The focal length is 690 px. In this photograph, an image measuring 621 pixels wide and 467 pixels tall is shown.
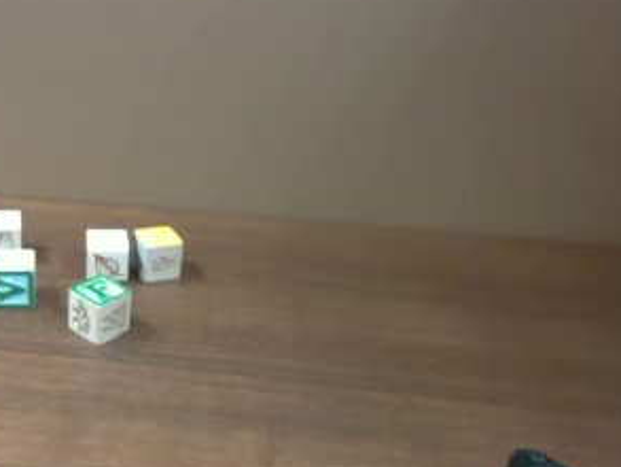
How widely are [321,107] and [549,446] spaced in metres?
0.33

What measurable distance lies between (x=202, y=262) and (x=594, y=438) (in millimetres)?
286

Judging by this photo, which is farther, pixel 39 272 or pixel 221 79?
pixel 221 79

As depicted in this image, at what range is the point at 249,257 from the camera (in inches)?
22.18

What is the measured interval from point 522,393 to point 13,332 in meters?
0.32

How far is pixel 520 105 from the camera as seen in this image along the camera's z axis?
64.6 centimetres

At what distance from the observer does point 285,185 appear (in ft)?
2.10

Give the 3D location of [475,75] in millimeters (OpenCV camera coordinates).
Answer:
(136, -135, 627)

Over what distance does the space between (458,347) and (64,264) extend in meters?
0.29

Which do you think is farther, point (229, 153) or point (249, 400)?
point (229, 153)

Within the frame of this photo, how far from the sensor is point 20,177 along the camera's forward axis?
0.59 m

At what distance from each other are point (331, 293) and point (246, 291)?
0.215ft

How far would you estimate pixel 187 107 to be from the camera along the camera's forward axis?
0.59 meters

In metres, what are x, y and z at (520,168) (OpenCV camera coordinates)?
(0.184, -0.059, 0.674)

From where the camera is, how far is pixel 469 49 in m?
0.62

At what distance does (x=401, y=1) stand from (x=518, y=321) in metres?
0.27

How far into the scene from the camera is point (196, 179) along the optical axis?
62.3cm

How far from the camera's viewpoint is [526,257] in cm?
65.7

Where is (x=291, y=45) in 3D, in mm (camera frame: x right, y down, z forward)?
(-18, -158, 587)

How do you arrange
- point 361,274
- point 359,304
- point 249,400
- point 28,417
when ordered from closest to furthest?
point 28,417 → point 249,400 → point 359,304 → point 361,274

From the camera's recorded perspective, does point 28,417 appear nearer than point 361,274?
Yes

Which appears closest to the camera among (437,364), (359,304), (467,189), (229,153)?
(437,364)

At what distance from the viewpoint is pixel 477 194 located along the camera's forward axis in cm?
67.9
